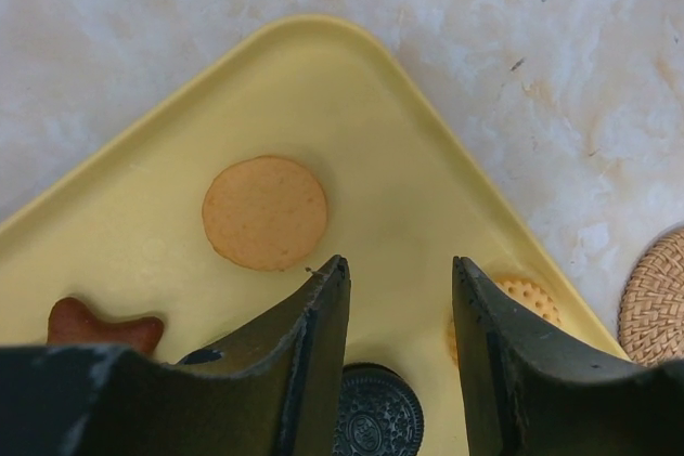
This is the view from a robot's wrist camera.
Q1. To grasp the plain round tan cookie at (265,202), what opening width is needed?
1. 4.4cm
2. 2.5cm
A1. 1.

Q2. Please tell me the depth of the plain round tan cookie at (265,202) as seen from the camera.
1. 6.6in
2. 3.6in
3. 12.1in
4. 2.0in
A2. 1.

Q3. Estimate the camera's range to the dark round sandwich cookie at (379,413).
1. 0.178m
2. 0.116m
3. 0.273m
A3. 1.

